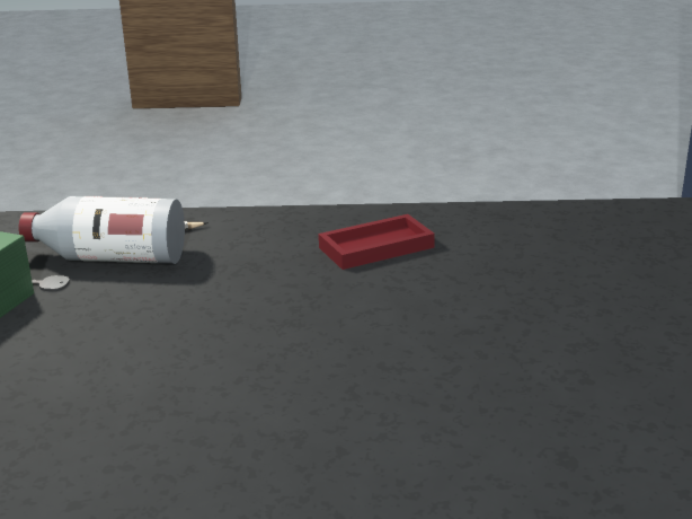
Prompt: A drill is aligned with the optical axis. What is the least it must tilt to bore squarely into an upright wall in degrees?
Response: 27

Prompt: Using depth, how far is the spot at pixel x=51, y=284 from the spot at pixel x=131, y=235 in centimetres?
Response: 9.0

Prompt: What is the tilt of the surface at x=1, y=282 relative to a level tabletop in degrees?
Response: 90

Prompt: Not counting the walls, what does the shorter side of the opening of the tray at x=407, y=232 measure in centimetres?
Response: 4.3

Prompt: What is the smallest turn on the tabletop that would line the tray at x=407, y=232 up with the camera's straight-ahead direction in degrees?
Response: 65

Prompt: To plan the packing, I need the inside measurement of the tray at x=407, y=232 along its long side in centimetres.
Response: 9.2

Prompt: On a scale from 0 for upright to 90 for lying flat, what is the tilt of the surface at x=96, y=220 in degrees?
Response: 41

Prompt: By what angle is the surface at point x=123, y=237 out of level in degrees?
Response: 78

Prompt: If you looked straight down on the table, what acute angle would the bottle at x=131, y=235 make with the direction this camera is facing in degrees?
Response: 83

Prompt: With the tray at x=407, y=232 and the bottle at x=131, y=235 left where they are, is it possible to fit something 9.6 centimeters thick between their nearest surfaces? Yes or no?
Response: Yes.

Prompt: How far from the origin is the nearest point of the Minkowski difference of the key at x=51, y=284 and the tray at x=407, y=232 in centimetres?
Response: 25.2

